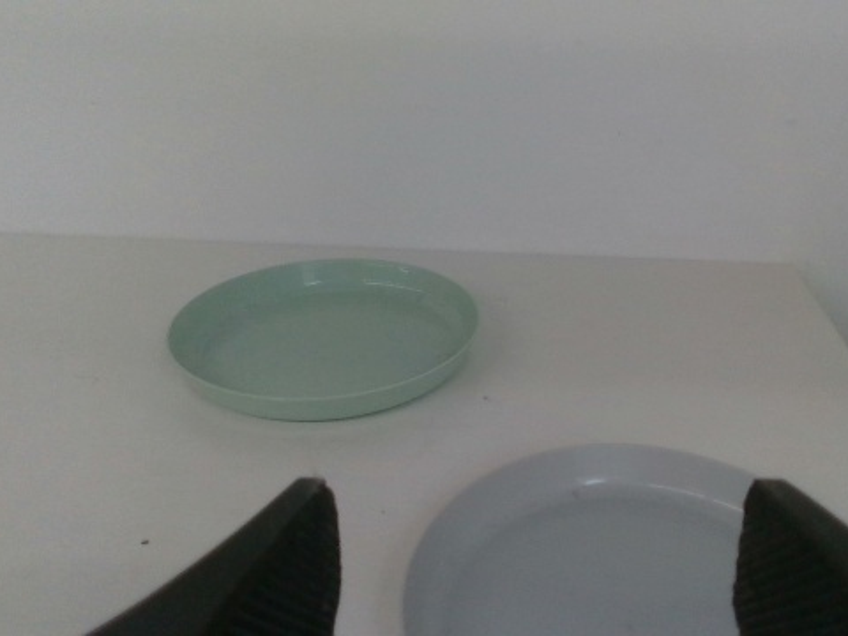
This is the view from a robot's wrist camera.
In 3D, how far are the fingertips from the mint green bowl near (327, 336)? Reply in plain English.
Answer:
The gap is 41.3 cm.
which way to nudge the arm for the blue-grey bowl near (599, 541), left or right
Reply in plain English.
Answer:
From what I can see, right.
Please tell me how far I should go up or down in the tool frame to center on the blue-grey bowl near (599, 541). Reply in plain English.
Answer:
Looks like 14.3 cm down.
